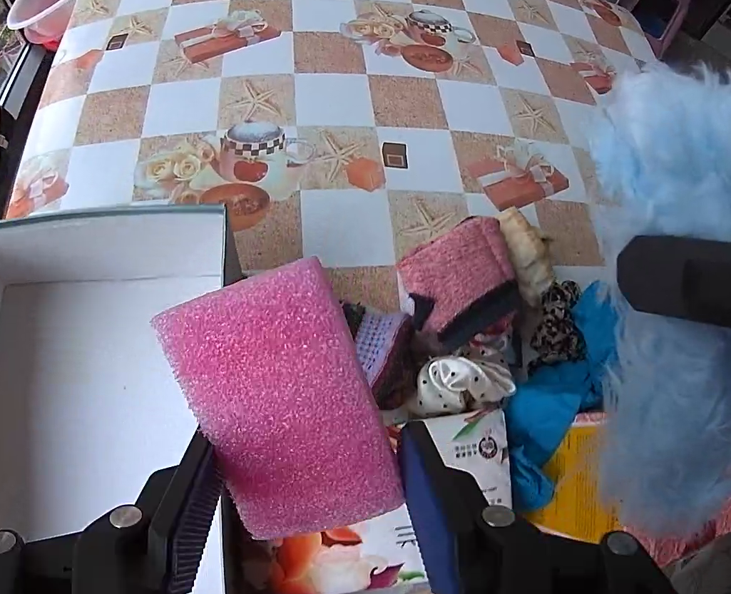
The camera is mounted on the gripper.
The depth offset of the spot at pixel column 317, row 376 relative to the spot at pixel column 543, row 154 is -271 millimetres.
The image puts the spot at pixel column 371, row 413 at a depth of 103 millimetres.
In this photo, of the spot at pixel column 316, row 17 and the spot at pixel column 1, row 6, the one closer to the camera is the spot at pixel column 316, row 17.
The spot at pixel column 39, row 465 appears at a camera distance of 227 millimetres.
